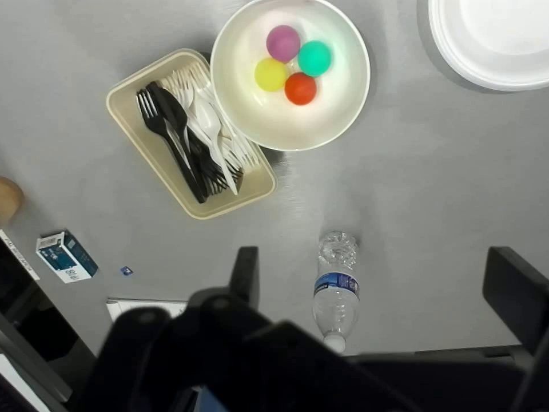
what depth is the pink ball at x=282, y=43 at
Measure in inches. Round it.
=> Depth: 19 inches.
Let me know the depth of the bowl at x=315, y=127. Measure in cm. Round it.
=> 52 centimetres.
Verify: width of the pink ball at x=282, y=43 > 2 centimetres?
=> Yes.
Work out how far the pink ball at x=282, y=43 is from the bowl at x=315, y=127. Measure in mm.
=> My estimate is 106 millimetres.
